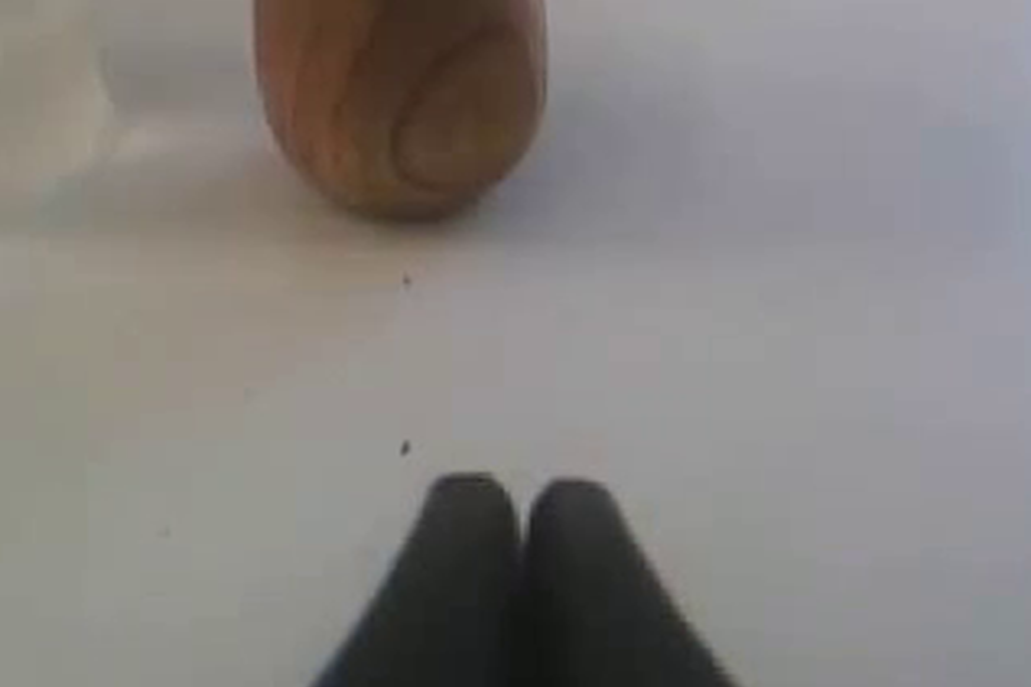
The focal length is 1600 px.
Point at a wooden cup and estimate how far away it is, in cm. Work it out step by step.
Location: (395, 24)
Edge pixels: (255, 35), (544, 35)
Size in pixels = 544 − 255 = 289 px
Physical size ≈ 7.9 cm
Distance = focal length × physical size ÷ size in pixels = 1600 × 7.9 ÷ 289 = 43.7 cm
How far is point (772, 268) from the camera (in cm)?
44.0
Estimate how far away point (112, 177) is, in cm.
48.2
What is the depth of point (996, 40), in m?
0.536
